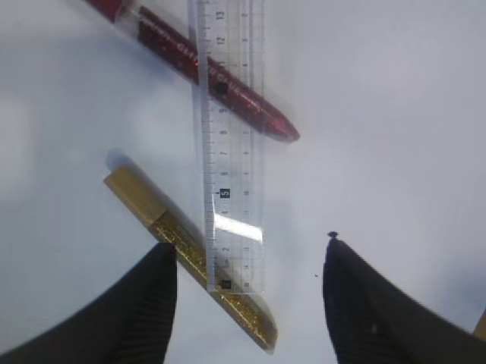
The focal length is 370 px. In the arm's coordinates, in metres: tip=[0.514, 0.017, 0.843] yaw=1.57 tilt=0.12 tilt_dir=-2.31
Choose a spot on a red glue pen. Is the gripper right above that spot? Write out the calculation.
Red glue pen: pixel (174, 48)
Spot straight below the gripper: (261, 189)
Offset right in the image ≈ -0.039 m
Offset up in the image ≈ 0.070 m
Image right, in the arm's axes = (cos(yaw), sin(yaw)) = (cos(1.57), sin(1.57)) = (0.001, 1.000)
Image up, in the arm's axes = (-sin(yaw), cos(yaw)) = (-1.000, 0.001)
Move = offset right · image right + offset up · image up = -0.039 · (0.001, 1.000) + 0.070 · (-1.000, 0.001) = (-0.070, -0.039) m
Goal = tip + move = (0.514, 0.017) + (-0.070, -0.039) = (0.444, -0.022) m
Length of the move = √((-0.070)² + (-0.039)²) = 0.080 m
Lined up (within 0.02 m)? 0.080 ≥ 0.02, so no
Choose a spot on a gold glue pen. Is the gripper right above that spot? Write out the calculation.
Gold glue pen: pixel (190, 250)
Spot straight below the gripper: (261, 189)
Offset right in the image ≈ -0.036 m
Offset up in the image ≈ -0.030 m
Image right, in the arm's axes = (cos(yaw), sin(yaw)) = (cos(1.57), sin(1.57)) = (0.001, 1.000)
Image up, in the arm's axes = (-sin(yaw), cos(yaw)) = (-1.000, 0.001)
Move = offset right · image right + offset up · image up = -0.036 · (0.001, 1.000) + (-0.030) · (-1.000, 0.001) = (0.030, -0.036) m
Goal = tip + move = (0.514, 0.017) + (0.030, -0.036) = (0.544, -0.019) m
Length of the move = √(0.030² + (-0.036)²) = 0.047 m
Lined up (within 0.02 m)? 0.047 ≥ 0.02, so no
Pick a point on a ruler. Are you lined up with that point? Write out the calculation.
Ruler: pixel (231, 144)
Spot straight below the gripper: (261, 189)
Offset right in the image ≈ -0.015 m
Offset up in the image ≈ 0.024 m
Image right, in the arm's axes = (cos(yaw), sin(yaw)) = (cos(1.57), sin(1.57)) = (0.001, 1.000)
Image up, in the arm's axes = (-sin(yaw), cos(yaw)) = (-1.000, 0.001)
Move = offset right · image right + offset up · image up = -0.015 · (0.001, 1.000) + 0.024 · (-1.000, 0.001) = (-0.024, -0.015) m
Goal = tip + move = (0.514, 0.017) + (-0.024, -0.015) = (0.490, 0.002) m
Length of the move = √((-0.024)² + (-0.015)²) = 0.028 m
Lined up (within 0.02 m)? 0.028 ≥ 0.02, so no
